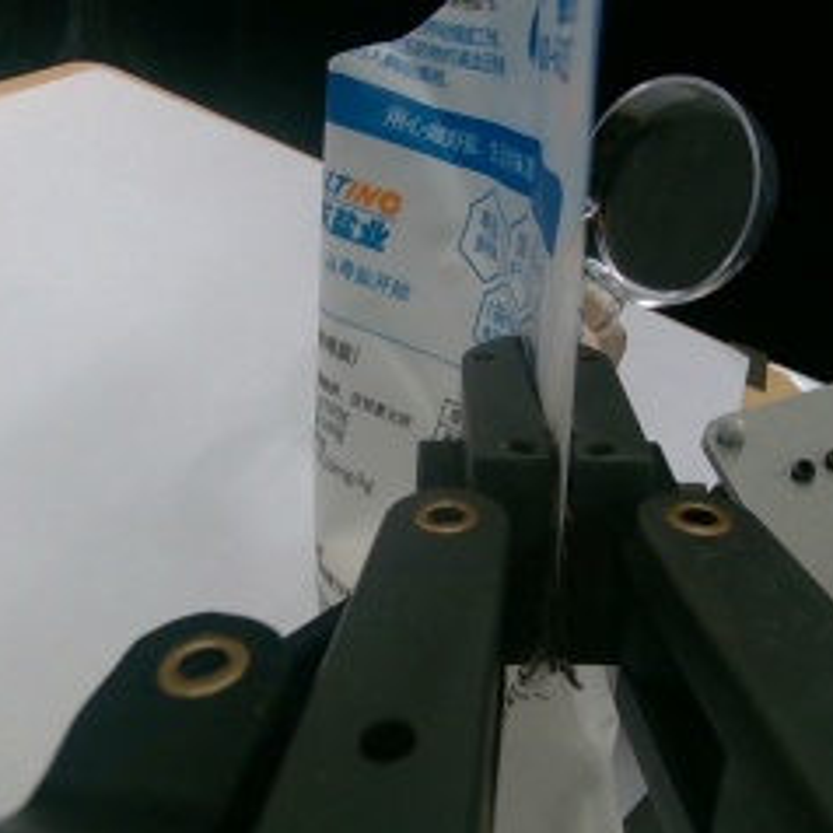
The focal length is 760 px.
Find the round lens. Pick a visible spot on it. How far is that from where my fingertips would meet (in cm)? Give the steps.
Where the fingertips would meet: pixel (546, 434), depth ~ 11.2 cm
Round lens: pixel (673, 183), depth ~ 28.1 cm
Forward = object depth - fingertip depth = 28.1 - 11.2 = 16.9 cm
Right of the fingertips ~ 6.2 cm
Down from the fingertips ~ -9.0 cm
Straight-line distance = sqrt(forward**2 + right**2 + down**2) = sqrt(16.9**2 + 6.2**2 + (-9.0)**2) = 20.1 cm
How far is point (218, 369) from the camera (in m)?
0.358
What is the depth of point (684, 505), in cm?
7.9
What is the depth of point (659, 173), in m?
0.285
